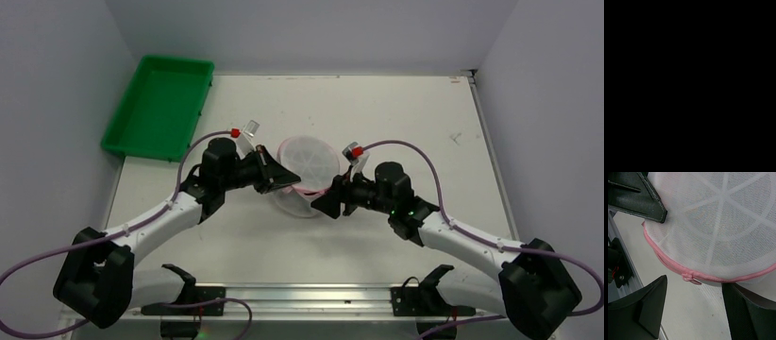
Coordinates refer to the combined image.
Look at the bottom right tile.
Which one is less deep in the scene, pixel [668, 195] or the bag at [733, 224]? Reply in plain English.
Of the bag at [733, 224] and pixel [668, 195], the one nearer the lens is the bag at [733, 224].
Quick one: depth of pixel [725, 213]? Reply in plain English.
By my estimate, pixel [725, 213] is 108 millimetres from the camera.
Which of pixel [705, 251] and pixel [639, 274] is the camera farther from? Reply in plain English.
Given pixel [705, 251] and pixel [639, 274], the farther one from the lens is pixel [639, 274].
does pixel [692, 190] sit closer to the lens than pixel [751, 329] does
Write 1 for yes and 0 for no.
0
Is pixel [740, 224] more distant from the camera than 160 millimetres? Write 1 for yes and 0 for no.
0
